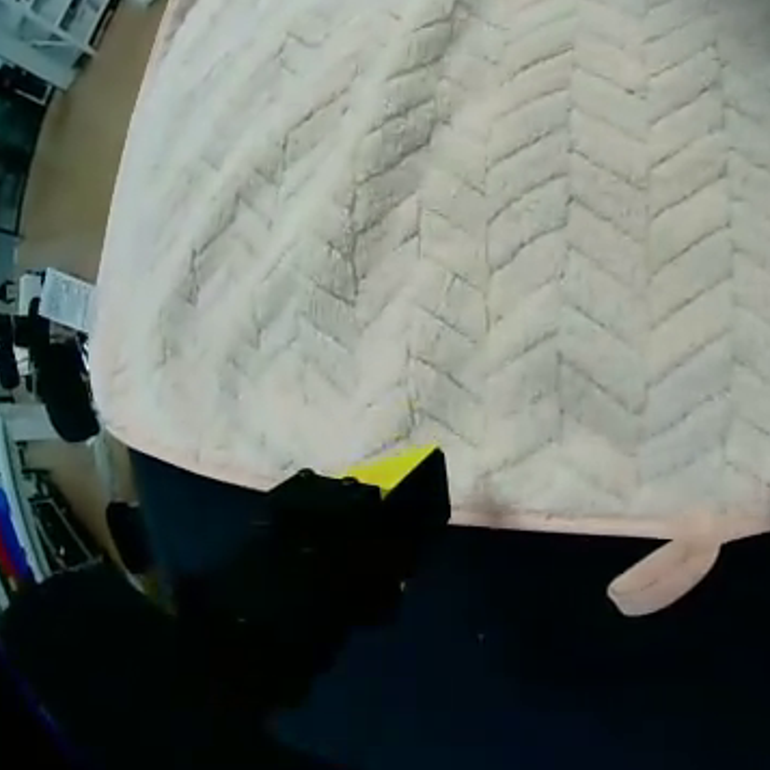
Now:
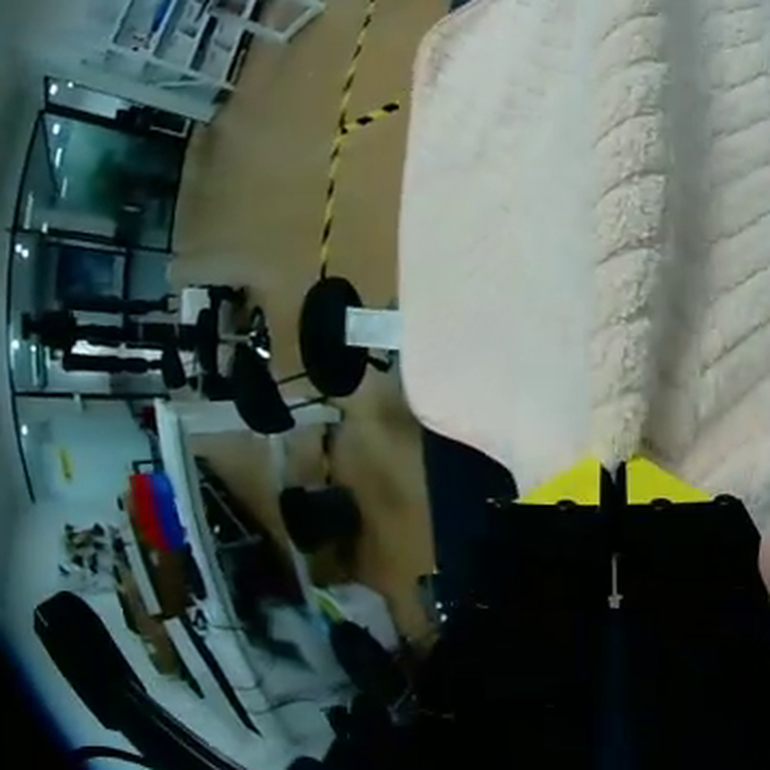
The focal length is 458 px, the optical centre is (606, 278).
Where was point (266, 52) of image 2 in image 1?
[128, 16]
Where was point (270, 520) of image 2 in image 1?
[105, 539]
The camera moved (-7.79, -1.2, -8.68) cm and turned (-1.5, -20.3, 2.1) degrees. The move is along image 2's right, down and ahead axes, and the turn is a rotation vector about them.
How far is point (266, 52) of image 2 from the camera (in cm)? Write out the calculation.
Match in image 1: (128, 16)
Lens distortion: too large to triangulate
Estimated depth ≈ 204.1 cm
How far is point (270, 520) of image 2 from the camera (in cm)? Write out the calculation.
Match in image 1: (105, 539)
Lens distortion: too large to triangulate
Estimated depth ≈ 165.0 cm
